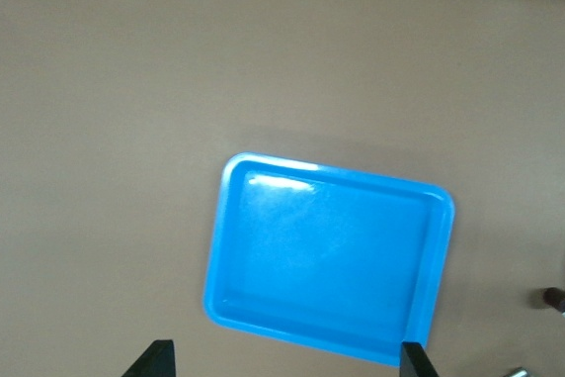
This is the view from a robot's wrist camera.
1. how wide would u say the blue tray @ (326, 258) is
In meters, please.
0.334m
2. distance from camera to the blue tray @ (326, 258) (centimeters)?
58.0cm
